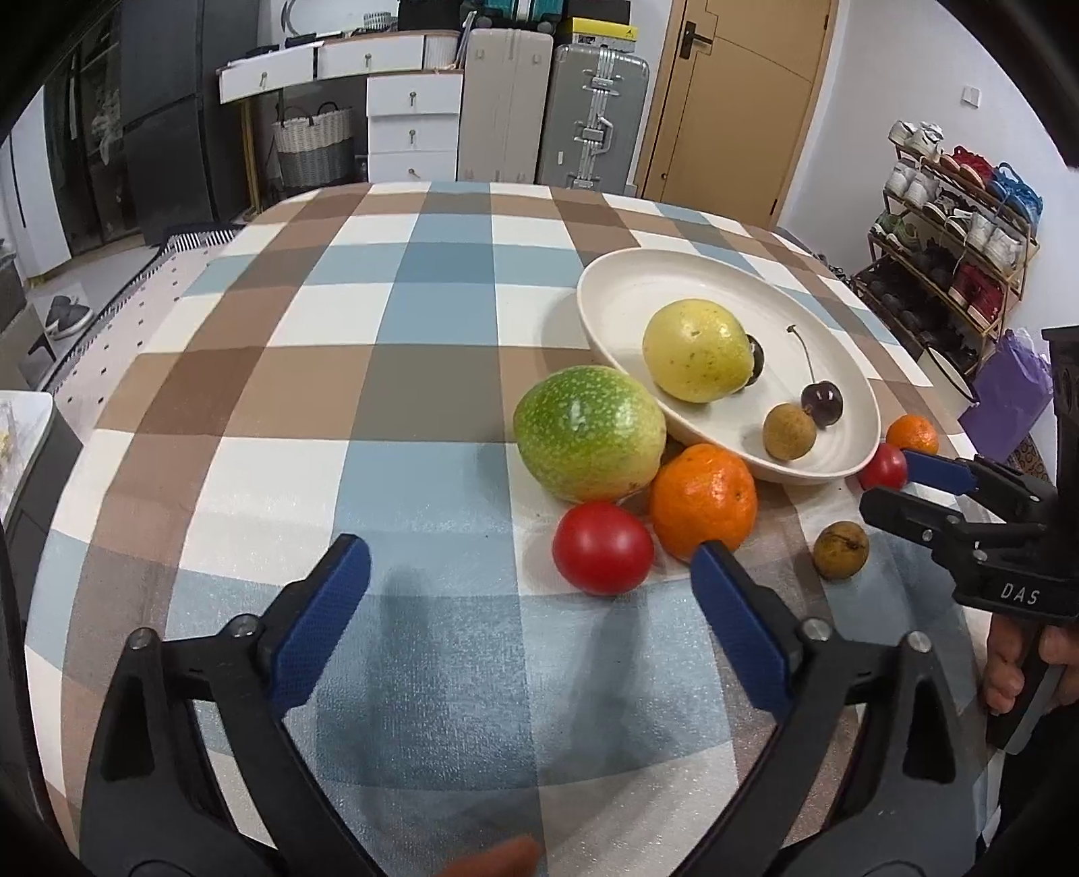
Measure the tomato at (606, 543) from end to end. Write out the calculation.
Physical span ≈ 2.9 cm
Edge pixels: (582, 591), (624, 508)
Span in the image = √((624 - 582)² + (591 - 508)²) = 93 px
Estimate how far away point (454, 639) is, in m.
0.116
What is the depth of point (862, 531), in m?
0.130
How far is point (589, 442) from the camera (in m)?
0.125
